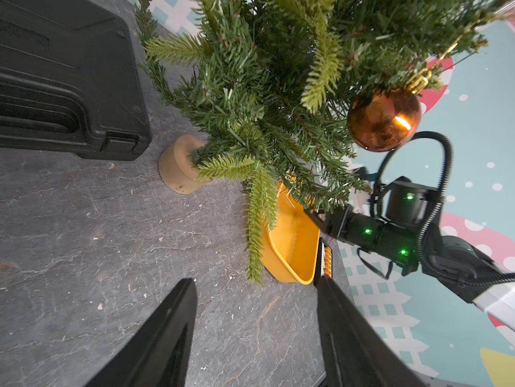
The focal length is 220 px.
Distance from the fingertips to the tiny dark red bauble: 0.140 m.
